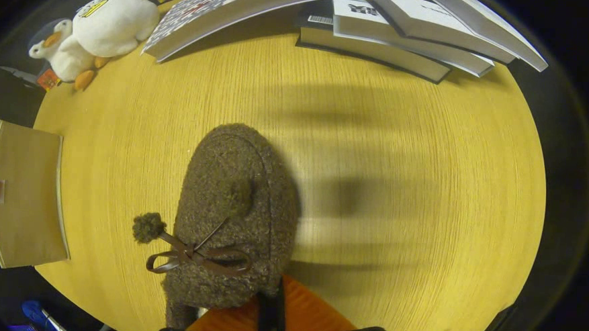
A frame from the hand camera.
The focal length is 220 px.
* **closest to lens, the brown fuzzy shoe at [231, 211] or the yellow wooden table at [406, 177]:** The brown fuzzy shoe.
* **proximity winner the spot at [323, 317] vs the spot at [263, 84]:** The spot at [323, 317].
* **true distance the spot at [263, 84] to the brown fuzzy shoe at [231, 211]:** 15.6 cm.
* **sensor-to-spot at [399, 285] distance:** 16.5 cm.
